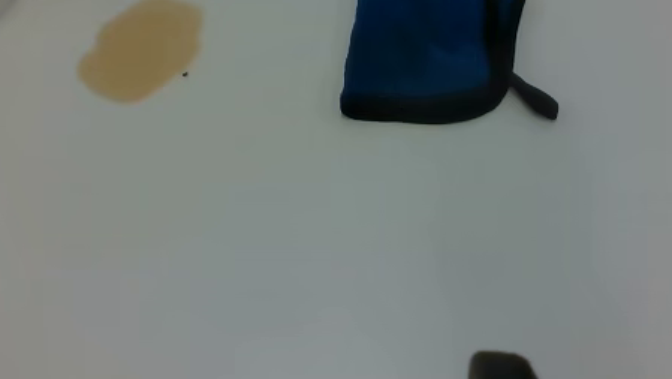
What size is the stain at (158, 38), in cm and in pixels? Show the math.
Physical size ≈ 9.4 cm
Endpoints: (87, 85), (201, 11)
Size in pixels = sqrt((201 - 87)^2 + (85 - 11)^2) = 136 px
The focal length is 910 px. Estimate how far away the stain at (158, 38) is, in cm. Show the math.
Depth = focal length * physical size / size in pixels = 910 * 9.4 / 136 = 62.9 cm
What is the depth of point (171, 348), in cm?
50.2
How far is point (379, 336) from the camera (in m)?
0.497
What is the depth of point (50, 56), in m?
0.622
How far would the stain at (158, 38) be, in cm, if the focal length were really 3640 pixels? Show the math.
Depth = focal length * physical size / size in pixels = 3640 * 9.4 / 136 = 251.6 cm
